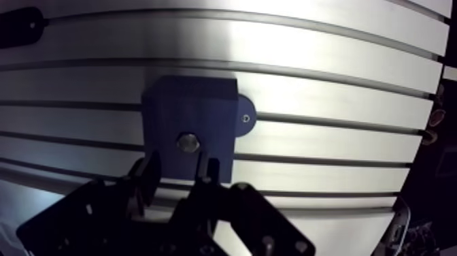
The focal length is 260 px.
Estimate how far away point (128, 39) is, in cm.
23.6
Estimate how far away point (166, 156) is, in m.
0.21
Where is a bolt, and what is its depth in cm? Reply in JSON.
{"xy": [188, 143], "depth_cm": 20.4}
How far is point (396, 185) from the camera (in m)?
0.31
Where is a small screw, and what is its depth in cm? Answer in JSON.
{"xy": [246, 118], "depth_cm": 26.3}
